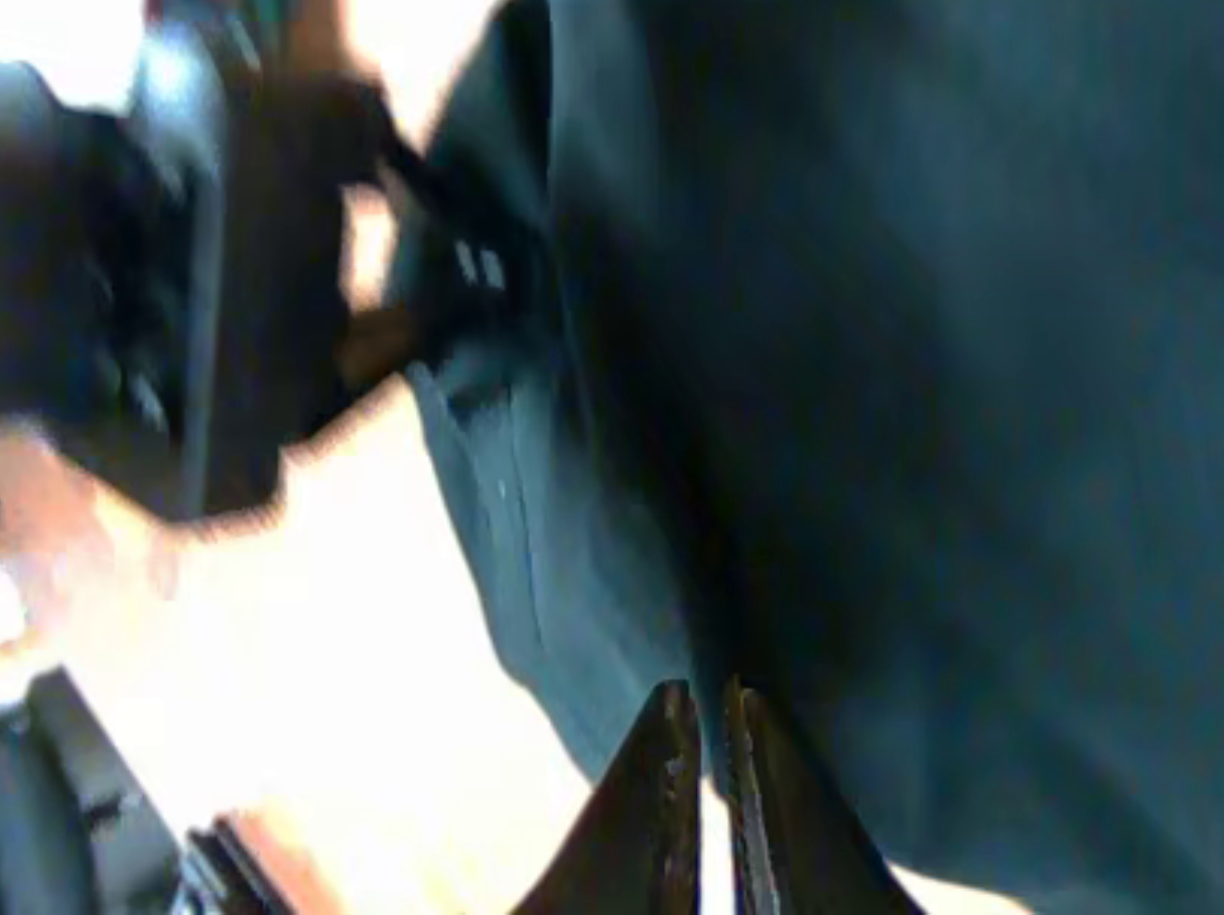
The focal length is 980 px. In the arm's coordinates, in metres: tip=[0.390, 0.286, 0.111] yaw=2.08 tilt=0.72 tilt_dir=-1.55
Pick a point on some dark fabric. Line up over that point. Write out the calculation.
Dark fabric: at (1089, 397)
Where the gripper would land: (1097, 507)
Gap right in the image: about -0.003 m
Gap up in the image: about 0.020 m
Image right, in the arm's axes = (cos(yaw), sin(yaw)) = (cos(2.08), sin(2.08)) = (-0.487, 0.873)
Image up, in the arm's axes = (-sin(yaw), cos(yaw)) = (-0.873, -0.487)
Move = gap right * image right + gap up * image up = -0.003 * (-0.487, 0.873) + 0.020 * (-0.873, -0.487) = (-0.016, -0.012) m
Goal = tip + move = (0.390, 0.286) + (-0.016, -0.012) = (0.374, 0.274) m
Length of the move = sqrt((-0.016)^2 + (-0.012)^2) = 0.02000 m
Lined up before moving (within 0.02 m)? 0.02000 >= 0.02, so no
